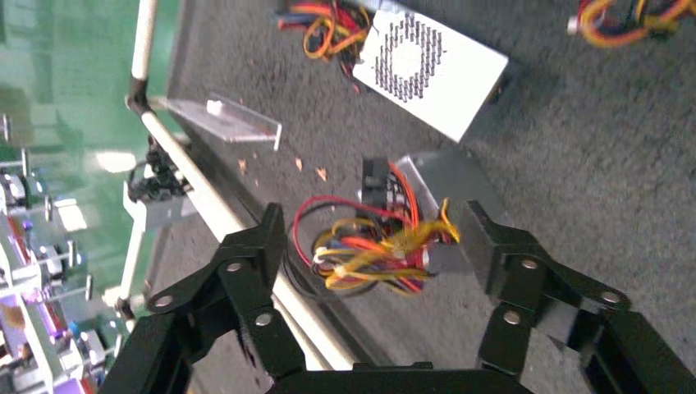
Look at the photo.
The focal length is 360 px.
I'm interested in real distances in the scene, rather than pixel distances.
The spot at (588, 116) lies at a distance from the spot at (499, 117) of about 3.3 in.
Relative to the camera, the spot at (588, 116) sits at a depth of 13.5 in.
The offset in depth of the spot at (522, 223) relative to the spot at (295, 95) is -7.7 in.
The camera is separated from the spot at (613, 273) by 14.2 in.
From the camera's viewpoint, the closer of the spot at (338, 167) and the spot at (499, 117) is the spot at (499, 117).
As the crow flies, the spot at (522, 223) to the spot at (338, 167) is 11.1 in.
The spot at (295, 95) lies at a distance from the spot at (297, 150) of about 3.6 in.
